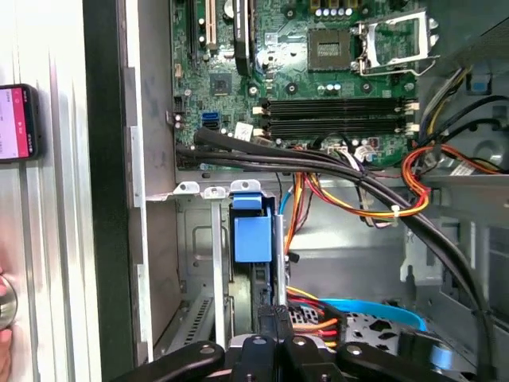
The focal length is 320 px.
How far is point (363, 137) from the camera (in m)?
0.317
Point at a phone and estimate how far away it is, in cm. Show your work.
Location: (16, 119)
Edge pixels: (20, 83), (20, 158)
Size in pixels = 158 - 83 = 75 px
True size ~ 7.8 cm
Depth = focal length * true size / size in pixels = 320 * 7.8 / 75 = 33.3 cm
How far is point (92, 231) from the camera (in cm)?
16.8
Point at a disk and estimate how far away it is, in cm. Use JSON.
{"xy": [253, 237], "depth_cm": 18.3}
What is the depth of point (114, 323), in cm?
17.0
